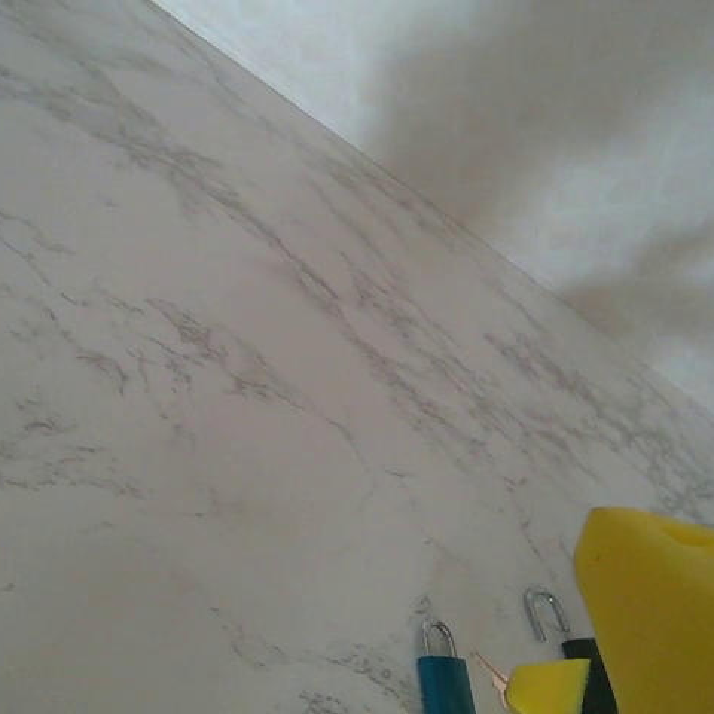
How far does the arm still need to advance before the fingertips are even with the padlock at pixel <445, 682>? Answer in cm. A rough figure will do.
about 8 centimeters
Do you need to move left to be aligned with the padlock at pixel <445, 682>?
no
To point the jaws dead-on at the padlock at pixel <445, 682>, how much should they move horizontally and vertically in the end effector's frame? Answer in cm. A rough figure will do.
7 centimeters right; 18 centimeters down
